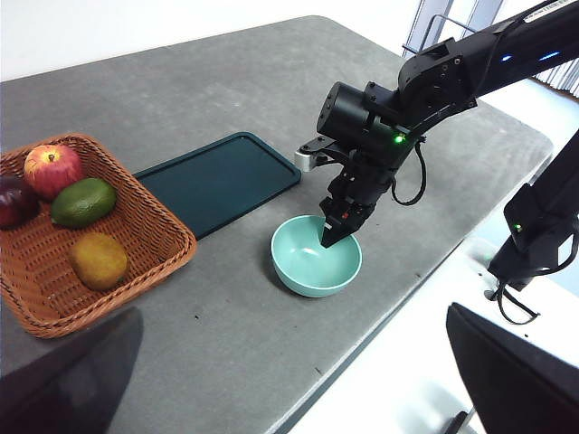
Relative to the jaws, the side-to-side position of the golden fruit at (98, 259) is 8.9 in left.
